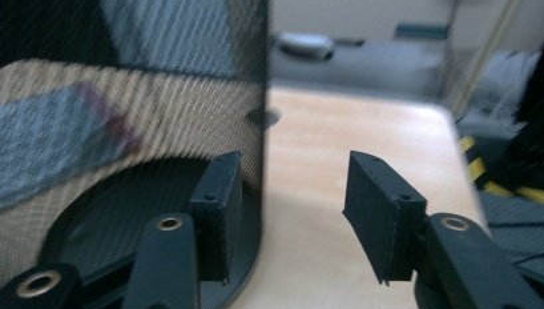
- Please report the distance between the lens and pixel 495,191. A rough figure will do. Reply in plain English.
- Somewhere near 44 inches.
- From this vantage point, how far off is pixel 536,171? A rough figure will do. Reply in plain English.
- 43 inches.
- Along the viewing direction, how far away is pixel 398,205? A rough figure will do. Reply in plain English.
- Approximately 3 inches.
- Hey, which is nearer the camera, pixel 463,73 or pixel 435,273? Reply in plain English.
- Pretty sure it's pixel 435,273.
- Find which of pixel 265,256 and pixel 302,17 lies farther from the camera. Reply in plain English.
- Pixel 302,17, I'd say.
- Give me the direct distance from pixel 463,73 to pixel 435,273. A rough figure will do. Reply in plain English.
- About 60 inches.
